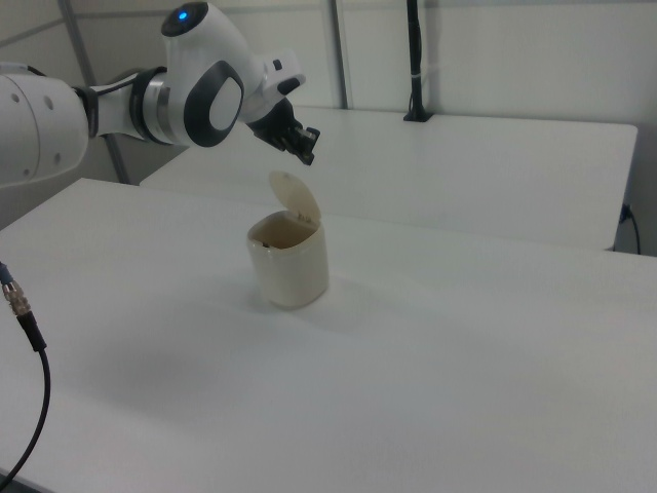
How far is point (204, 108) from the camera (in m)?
0.789
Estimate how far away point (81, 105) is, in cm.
65.3
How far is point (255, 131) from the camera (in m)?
0.968
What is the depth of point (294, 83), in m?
0.900
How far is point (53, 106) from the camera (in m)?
0.615
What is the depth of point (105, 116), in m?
0.807
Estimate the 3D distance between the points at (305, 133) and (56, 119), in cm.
44.1
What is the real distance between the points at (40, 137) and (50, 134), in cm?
1.0
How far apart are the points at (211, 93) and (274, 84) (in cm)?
12.5
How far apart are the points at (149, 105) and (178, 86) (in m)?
0.053
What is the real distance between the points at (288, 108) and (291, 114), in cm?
1.0
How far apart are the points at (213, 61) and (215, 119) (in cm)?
7.5
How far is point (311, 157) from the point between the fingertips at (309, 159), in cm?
1.8
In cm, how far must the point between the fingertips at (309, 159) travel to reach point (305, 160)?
2.2
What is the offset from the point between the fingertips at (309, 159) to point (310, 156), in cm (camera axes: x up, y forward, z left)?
0.2, -2.4, -0.2
